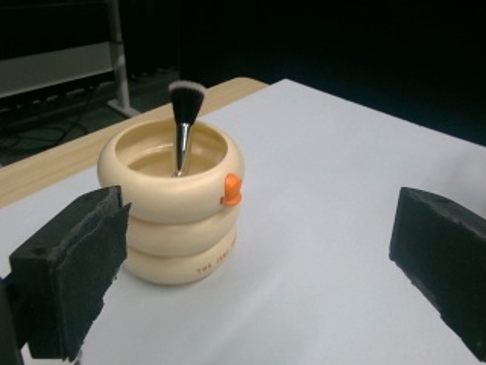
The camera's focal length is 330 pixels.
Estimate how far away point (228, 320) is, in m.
0.24
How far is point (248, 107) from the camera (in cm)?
52.2
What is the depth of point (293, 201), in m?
0.35
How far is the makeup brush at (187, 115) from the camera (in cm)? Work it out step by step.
Real span ~ 6.4 cm
Edge pixels: (187, 81), (187, 166)
Span in pixels = 166 - 81 = 85 px
Depth = focal length * real span / span in pixels = 330 * 6.4 / 85 = 24.8 cm
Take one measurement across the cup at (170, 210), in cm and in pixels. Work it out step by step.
Real span ~ 12.9 cm
Edge pixels: (170, 119), (170, 283)
Span in pixels = 283 - 119 = 164 px
